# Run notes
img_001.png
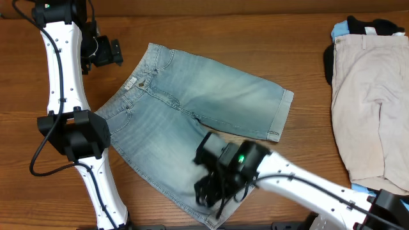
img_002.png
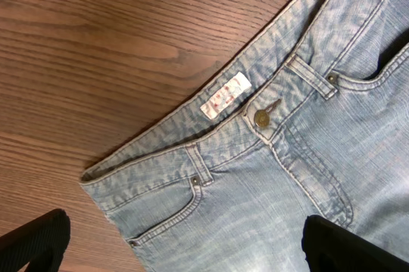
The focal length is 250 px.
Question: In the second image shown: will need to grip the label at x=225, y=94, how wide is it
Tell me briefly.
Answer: About 18 mm.

